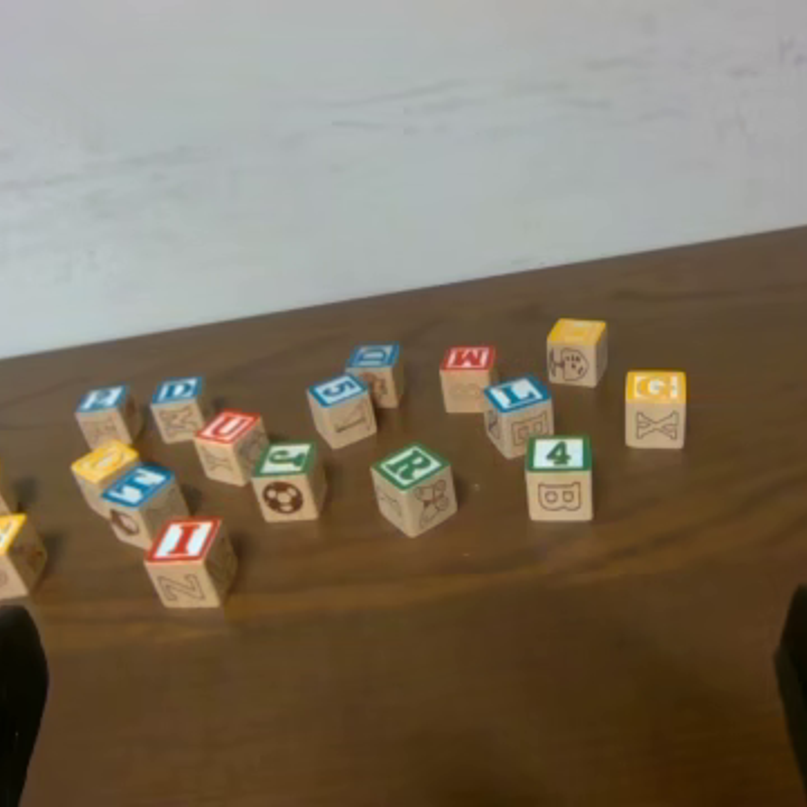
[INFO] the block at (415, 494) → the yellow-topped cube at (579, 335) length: 6.5 inches
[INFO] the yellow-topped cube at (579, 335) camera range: 17.5 inches
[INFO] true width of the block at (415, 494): 1.6 inches
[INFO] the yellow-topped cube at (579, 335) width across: 1.4 inches
